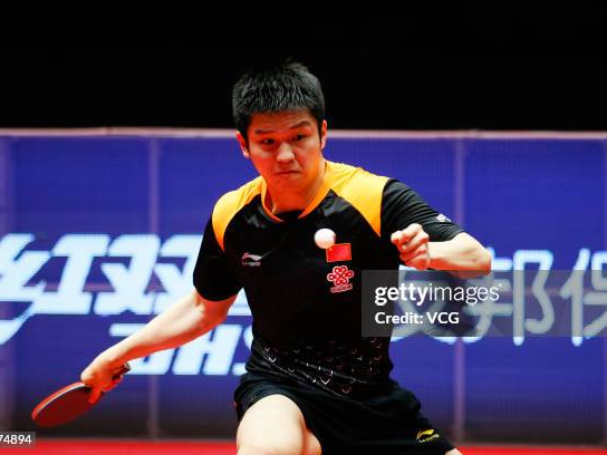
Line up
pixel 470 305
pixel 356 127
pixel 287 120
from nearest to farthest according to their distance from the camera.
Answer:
pixel 287 120 → pixel 470 305 → pixel 356 127

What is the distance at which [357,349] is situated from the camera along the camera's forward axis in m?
5.57

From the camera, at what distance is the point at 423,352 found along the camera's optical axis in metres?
11.3

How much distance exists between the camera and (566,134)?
36.5ft

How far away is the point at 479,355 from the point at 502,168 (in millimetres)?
994

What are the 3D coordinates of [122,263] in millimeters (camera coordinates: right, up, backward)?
(-957, -191, -11194)

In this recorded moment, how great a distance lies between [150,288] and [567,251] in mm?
2190

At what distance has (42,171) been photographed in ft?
37.1

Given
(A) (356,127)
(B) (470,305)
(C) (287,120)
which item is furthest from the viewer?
(A) (356,127)

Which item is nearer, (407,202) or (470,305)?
(407,202)

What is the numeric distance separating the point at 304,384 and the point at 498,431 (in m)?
5.86

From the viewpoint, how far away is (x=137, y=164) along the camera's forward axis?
11327 millimetres

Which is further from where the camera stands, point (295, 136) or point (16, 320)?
point (16, 320)

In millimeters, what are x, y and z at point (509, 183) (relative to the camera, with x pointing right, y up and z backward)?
(1093, 234, -11260)

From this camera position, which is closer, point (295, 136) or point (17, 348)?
point (295, 136)

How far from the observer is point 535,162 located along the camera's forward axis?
11.2 m

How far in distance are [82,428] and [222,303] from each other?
5524 millimetres

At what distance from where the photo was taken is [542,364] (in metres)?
11.2

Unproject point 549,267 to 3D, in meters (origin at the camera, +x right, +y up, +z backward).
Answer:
(1.28, -0.21, -11.04)

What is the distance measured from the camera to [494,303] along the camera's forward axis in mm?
10830

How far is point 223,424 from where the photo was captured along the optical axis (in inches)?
446

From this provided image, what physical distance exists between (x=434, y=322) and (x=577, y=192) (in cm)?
110

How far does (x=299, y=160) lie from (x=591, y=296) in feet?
18.2
